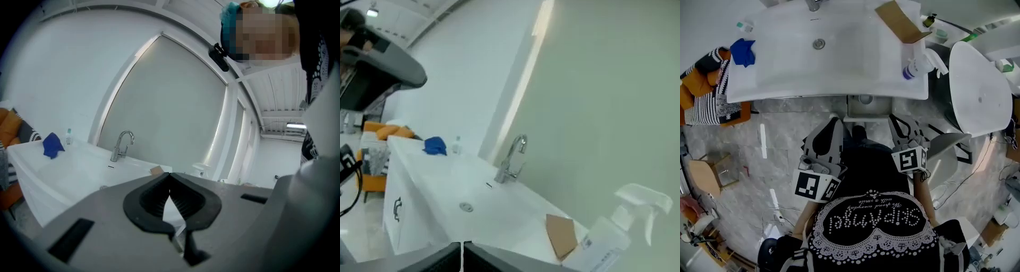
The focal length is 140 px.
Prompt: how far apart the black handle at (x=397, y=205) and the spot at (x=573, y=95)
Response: 1.123 m

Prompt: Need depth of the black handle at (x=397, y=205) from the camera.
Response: 0.412 m

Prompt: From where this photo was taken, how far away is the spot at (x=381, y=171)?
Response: 0.776 m

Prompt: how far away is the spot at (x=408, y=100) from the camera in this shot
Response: 2.031 m

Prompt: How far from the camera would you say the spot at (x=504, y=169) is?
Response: 0.662 m

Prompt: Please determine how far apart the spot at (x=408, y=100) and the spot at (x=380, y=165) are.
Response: 1.710 m

